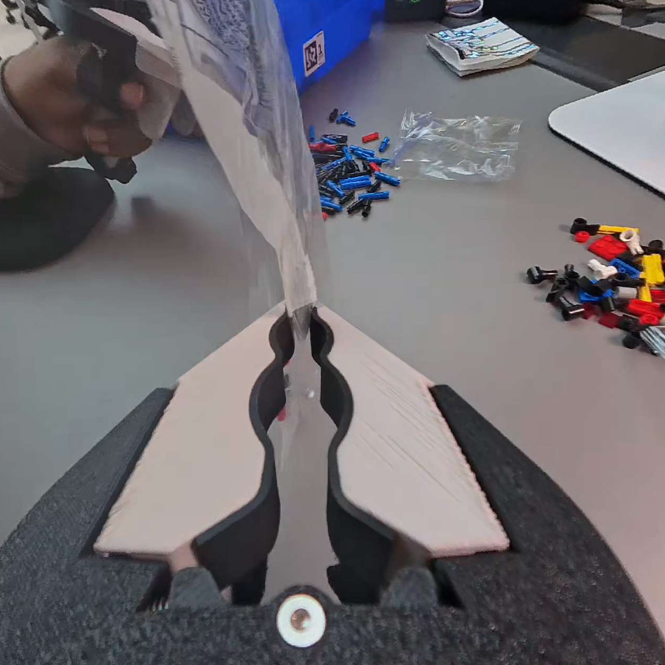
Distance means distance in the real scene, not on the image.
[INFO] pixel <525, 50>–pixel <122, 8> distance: 372mm
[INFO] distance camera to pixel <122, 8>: 280mm
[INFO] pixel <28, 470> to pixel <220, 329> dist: 130mm
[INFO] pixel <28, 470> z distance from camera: 217mm
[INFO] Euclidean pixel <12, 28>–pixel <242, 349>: 5019mm
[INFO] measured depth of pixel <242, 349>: 107mm
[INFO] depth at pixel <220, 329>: 268mm
